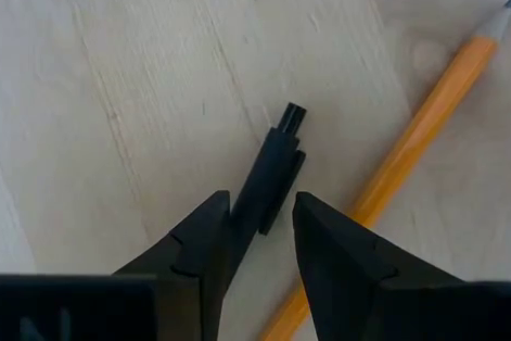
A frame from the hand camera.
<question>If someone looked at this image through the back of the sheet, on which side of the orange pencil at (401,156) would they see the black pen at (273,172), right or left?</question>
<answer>Right</answer>
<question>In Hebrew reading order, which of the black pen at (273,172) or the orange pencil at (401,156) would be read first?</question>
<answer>The orange pencil</answer>
